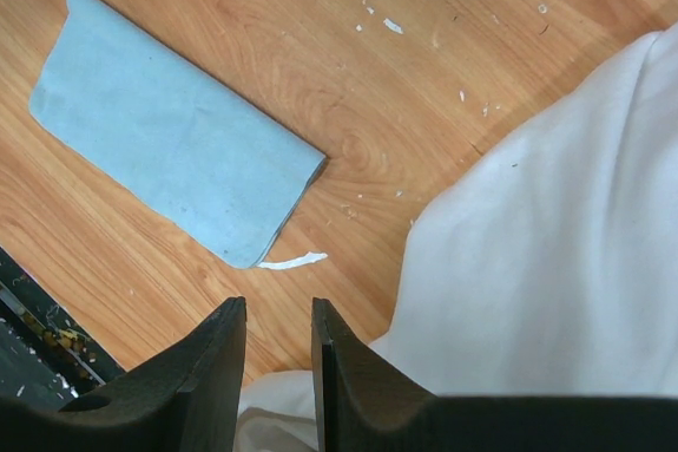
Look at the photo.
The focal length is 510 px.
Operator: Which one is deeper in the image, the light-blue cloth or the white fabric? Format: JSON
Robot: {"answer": "light-blue cloth"}
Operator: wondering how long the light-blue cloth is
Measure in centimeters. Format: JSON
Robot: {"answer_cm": 13.5}
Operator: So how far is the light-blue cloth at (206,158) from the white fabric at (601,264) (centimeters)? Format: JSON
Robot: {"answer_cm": 16.0}
